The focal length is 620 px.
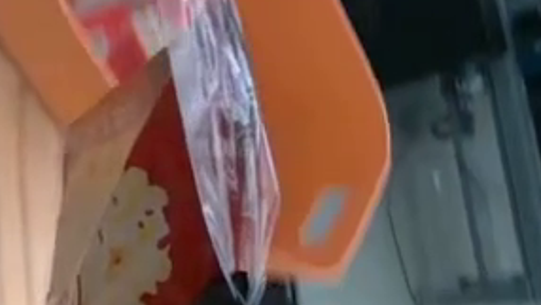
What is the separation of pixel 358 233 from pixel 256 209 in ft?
1.00

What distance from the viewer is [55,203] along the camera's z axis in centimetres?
35.4

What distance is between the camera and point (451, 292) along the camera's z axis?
2.79 m

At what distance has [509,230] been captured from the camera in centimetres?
283.6

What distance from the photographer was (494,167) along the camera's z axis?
2884 millimetres

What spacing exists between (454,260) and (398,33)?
117.5 cm

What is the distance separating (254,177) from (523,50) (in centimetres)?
270.3

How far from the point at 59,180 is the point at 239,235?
0.28 meters

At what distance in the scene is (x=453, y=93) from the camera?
2.94 meters

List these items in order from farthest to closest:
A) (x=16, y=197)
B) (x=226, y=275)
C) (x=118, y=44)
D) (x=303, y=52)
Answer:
1. (x=303, y=52)
2. (x=118, y=44)
3. (x=16, y=197)
4. (x=226, y=275)

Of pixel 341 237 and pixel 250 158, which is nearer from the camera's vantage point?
pixel 250 158

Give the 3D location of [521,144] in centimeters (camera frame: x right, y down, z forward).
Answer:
(100.3, -2.4, 264.9)

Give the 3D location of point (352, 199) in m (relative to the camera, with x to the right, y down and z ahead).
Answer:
(0.055, 0.033, 0.434)

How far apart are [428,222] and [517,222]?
0.41 m

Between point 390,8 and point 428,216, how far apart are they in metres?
1.06

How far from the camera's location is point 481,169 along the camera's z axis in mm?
2912

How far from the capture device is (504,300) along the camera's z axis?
2651mm

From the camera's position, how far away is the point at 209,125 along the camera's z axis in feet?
0.35

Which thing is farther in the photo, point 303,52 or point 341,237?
point 303,52

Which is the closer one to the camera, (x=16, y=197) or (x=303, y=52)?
(x=16, y=197)

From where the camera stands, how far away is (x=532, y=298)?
8.526 feet

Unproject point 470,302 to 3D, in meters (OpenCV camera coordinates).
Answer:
(0.843, 0.645, 2.715)

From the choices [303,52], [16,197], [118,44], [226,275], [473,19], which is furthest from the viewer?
[473,19]
